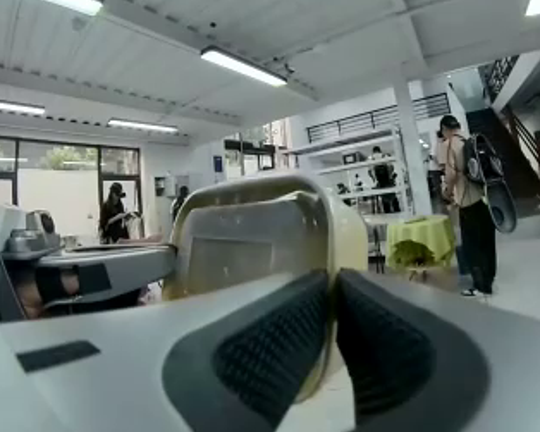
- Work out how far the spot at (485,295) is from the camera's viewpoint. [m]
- About 1.742 metres.
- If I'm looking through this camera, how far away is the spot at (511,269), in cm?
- About 191.7 centimetres.
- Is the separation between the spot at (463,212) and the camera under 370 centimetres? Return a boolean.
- True
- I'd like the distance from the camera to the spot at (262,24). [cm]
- About 211.6 centimetres.
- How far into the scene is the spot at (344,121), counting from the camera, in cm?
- About 460.8 centimetres.
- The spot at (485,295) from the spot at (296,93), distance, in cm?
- About 346.8 centimetres.
